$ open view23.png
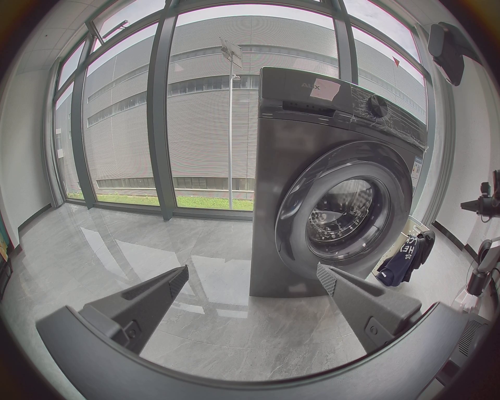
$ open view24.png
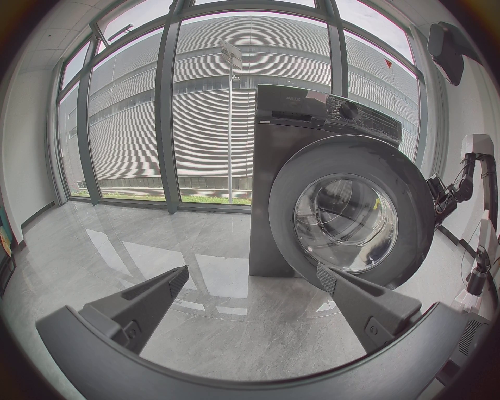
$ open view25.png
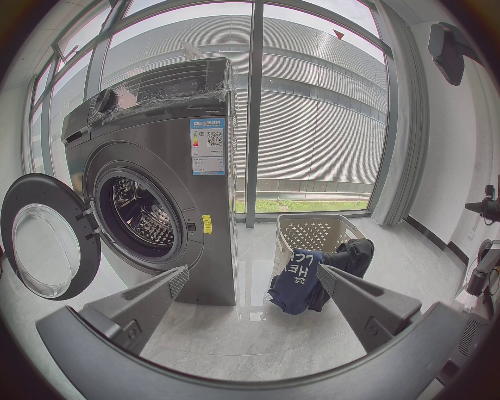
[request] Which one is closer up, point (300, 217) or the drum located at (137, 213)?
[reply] The drum located at (137, 213)
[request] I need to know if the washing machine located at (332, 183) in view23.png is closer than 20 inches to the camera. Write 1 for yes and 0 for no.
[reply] 1
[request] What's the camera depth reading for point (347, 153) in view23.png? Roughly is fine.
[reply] ~11 inches
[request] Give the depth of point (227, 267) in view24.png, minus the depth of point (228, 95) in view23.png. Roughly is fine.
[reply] -5 inches
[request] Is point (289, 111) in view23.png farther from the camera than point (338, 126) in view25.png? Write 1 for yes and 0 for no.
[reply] 0
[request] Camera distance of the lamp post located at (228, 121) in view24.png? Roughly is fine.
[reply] ~41 inches
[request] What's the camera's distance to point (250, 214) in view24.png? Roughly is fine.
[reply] ~51 inches
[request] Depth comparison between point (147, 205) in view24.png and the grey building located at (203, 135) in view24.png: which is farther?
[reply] Point (147, 205) in view24.png
